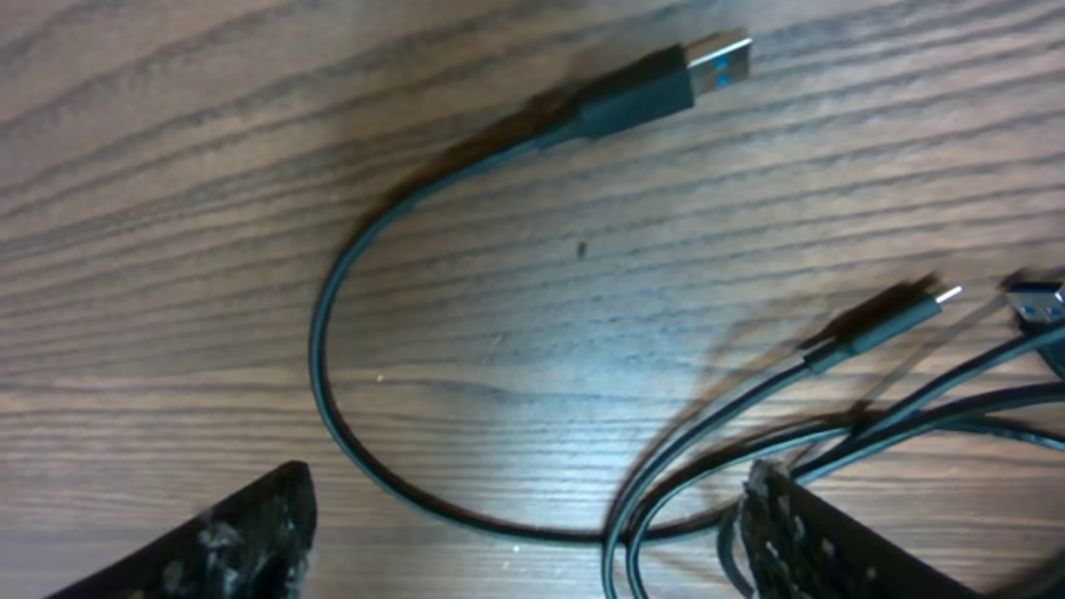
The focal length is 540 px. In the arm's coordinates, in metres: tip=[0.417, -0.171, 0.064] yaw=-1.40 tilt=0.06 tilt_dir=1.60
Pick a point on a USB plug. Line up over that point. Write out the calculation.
USB plug: pixel (656, 92)
Where the gripper would land: (545, 317)
Gap right in the image ≈ 0.025 m
Gap up in the image ≈ 0.062 m
Image right, in the arm's axes = (cos(yaw), sin(yaw)) = (cos(-1.40), sin(-1.40)) = (0.170, -0.985)
Image up, in the arm's axes = (-sin(yaw), cos(yaw)) = (0.985, 0.170)
Move = gap right · image right + gap up · image up = 0.025 · (0.170, -0.985) + 0.062 · (0.985, 0.170) = (0.065, -0.014) m
Goal = tip + move = (0.417, -0.171) + (0.065, -0.014) = (0.482, -0.185) m
Length of the move = √(0.065² + (-0.014)²) = 0.066 m
Lined up to begin with (within 0.02 m)? 0.066 ≥ 0.02, so no
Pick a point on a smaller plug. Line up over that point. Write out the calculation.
Smaller plug: pixel (881, 316)
Where the gripper would land: (545, 317)
Gap right in the image ≈ 0.092 m
Gap up in the image ≈ 0.005 m
Image right, in the arm's axes = (cos(yaw), sin(yaw)) = (cos(-1.40), sin(-1.40)) = (0.170, -0.985)
Image up, in the arm's axes = (-sin(yaw), cos(yaw)) = (0.985, 0.170)
Move = gap right · image right + gap up · image up = 0.092 · (0.170, -0.985) + 0.005 · (0.985, 0.170) = (0.021, -0.090) m
Goal = tip + move = (0.417, -0.171) + (0.021, -0.090) = (0.438, -0.261) m
Length of the move = √(0.021² + (-0.090)²) = 0.092 m
Lined up to begin with (within 0.02 m)? 0.092 ≥ 0.02, so no
